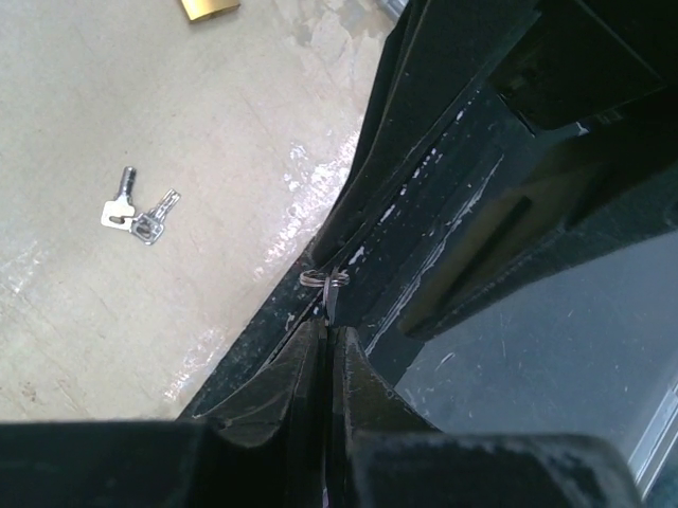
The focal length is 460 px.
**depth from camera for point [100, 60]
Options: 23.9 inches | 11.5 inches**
11.5 inches

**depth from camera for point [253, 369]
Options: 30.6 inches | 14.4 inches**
14.4 inches

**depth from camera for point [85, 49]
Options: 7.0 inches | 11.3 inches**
11.3 inches

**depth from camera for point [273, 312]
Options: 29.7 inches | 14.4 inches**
14.4 inches

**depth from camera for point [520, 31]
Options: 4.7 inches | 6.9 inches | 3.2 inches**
3.2 inches

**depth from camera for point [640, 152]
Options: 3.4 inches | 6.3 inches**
3.4 inches

